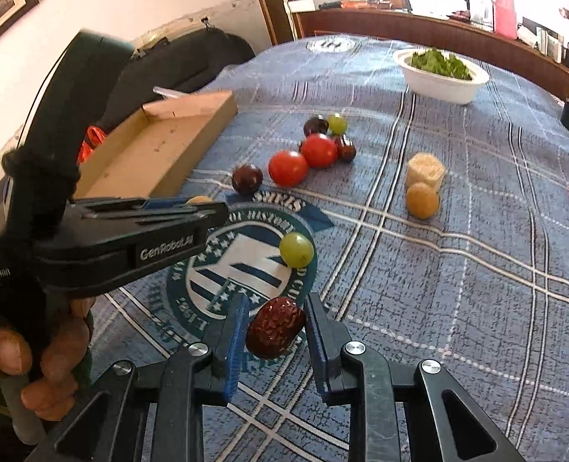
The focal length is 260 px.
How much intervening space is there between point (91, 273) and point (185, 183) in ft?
0.734

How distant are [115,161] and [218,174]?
22.5cm

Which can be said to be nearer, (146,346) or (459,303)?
(459,303)

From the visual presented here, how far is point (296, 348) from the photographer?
14.4cm

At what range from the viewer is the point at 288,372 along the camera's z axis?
0.136 metres

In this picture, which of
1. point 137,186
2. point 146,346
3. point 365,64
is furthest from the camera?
point 365,64

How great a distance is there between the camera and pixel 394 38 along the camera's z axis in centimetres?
65.1

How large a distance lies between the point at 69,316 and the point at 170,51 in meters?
1.352

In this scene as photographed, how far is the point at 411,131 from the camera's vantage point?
250 millimetres

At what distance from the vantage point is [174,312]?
0.571 feet

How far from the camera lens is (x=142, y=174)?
301 mm

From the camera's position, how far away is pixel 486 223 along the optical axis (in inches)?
6.38

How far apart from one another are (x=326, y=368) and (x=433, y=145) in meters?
0.253

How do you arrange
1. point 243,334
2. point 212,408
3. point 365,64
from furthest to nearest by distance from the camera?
point 365,64
point 212,408
point 243,334

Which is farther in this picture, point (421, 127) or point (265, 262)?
point (421, 127)

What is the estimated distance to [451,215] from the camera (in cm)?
17.5

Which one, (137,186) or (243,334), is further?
(137,186)

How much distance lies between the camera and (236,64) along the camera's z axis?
113.3cm

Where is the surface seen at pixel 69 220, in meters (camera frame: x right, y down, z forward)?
(-0.087, -0.004, 0.077)

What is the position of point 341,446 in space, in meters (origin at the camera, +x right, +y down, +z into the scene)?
(0.032, 0.115, 0.099)

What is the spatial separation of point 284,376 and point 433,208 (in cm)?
15.5

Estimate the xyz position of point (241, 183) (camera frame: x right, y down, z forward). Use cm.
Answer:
(-3.9, -4.4, 22.8)

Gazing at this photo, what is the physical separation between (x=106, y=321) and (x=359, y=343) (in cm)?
20.5
